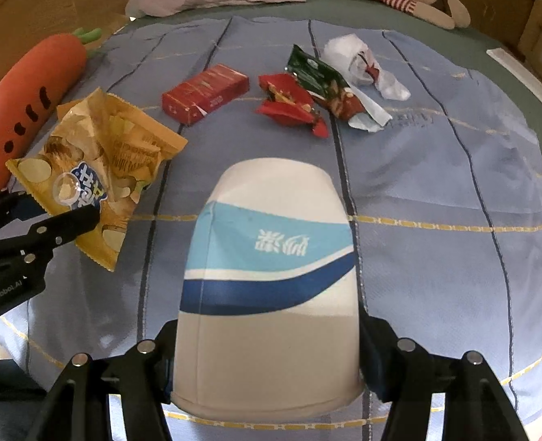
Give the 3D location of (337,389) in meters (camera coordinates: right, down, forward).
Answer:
(0.021, 0.054, 0.065)

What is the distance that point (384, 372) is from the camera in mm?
63

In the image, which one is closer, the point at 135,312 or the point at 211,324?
the point at 211,324

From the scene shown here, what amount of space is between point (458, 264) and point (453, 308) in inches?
1.58

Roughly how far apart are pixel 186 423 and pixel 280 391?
0.127 m

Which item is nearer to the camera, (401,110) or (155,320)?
(155,320)

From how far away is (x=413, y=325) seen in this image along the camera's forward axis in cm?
15.0

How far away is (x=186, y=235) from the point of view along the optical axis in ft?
0.623

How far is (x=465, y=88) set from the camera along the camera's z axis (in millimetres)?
286

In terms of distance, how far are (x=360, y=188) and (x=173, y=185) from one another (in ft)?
0.540

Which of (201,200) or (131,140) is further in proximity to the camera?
(201,200)

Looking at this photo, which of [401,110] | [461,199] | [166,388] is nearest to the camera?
[166,388]

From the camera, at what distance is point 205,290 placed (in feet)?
0.243

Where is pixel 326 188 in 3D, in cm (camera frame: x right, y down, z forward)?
(2.2, -1.3, 9.6)

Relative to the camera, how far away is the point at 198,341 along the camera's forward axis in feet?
0.221

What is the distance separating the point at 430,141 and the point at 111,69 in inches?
20.98

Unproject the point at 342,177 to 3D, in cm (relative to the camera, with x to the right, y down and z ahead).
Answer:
(6.1, -3.7, 20.9)

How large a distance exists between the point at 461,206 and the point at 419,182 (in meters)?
0.052

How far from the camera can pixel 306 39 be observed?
0.345 m

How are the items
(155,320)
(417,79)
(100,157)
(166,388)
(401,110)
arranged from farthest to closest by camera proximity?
(417,79), (401,110), (155,320), (100,157), (166,388)

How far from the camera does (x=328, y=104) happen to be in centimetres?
24.3

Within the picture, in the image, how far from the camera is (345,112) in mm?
208

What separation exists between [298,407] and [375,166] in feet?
0.680
